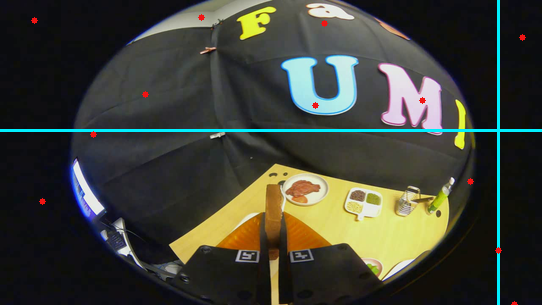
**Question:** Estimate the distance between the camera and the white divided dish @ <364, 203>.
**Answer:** 0.433 metres.

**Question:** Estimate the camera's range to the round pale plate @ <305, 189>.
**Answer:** 0.568 metres.

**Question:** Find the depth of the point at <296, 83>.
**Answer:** 0.537 metres.

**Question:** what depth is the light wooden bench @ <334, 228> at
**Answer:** 0.380 metres.

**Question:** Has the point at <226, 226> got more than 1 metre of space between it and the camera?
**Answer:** No.

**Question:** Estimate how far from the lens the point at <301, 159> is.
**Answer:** 0.756 metres.

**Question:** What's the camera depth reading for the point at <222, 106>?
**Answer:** 0.757 metres.

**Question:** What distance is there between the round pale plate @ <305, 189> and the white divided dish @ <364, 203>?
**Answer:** 0.260 metres.

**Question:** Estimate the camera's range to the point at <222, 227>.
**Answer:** 0.435 metres.

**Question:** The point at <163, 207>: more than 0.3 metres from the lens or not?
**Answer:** Yes.

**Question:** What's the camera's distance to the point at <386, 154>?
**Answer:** 0.476 metres.

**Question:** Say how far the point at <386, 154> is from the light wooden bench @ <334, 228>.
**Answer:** 0.430 metres.

